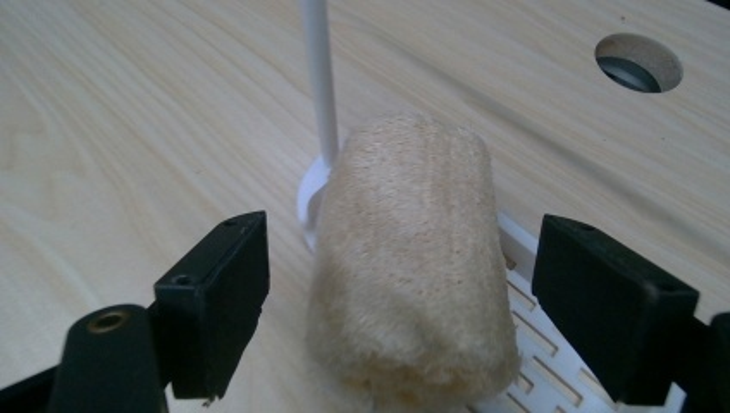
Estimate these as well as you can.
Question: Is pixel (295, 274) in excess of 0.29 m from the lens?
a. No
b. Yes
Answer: a

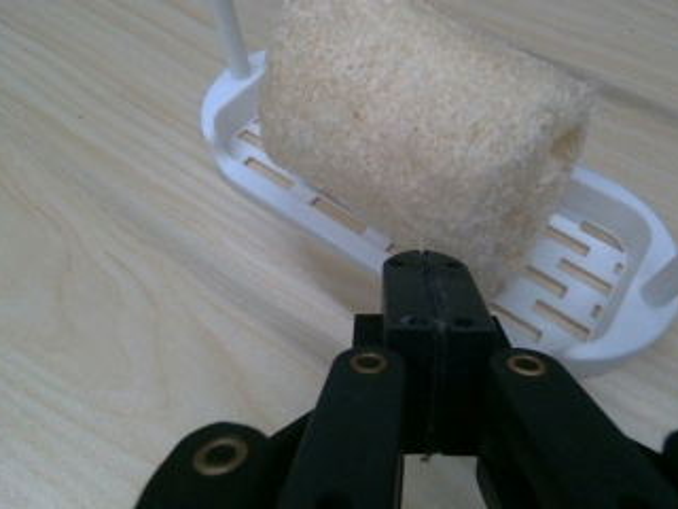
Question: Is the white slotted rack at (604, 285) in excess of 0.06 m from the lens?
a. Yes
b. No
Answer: a

